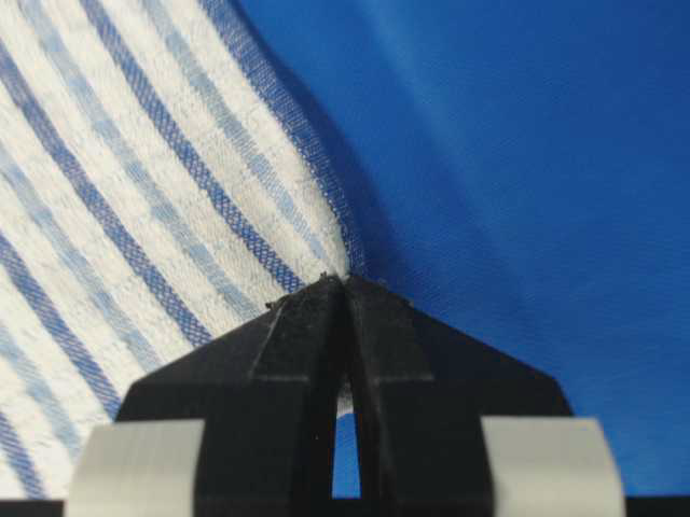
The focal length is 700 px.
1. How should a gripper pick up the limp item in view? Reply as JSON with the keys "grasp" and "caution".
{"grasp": "pinch the edge between the fingers", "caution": "lift slowly so it does not slip or snag"}
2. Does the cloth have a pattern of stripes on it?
Yes, the cloth is striped.
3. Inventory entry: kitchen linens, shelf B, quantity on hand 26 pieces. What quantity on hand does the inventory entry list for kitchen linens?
The entry lists 26 pieces on hand.
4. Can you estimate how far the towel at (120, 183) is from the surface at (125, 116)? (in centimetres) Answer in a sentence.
In the real scene, the surface at (125, 116) and the towel at (120, 183) are separated by 1.7 cm, point to point.
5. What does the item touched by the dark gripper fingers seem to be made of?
Woven fabric
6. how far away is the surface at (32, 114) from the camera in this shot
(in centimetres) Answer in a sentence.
In this image, the depth of the surface at (32, 114) is roughly 17.8 cm.
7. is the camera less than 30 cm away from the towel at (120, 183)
yes
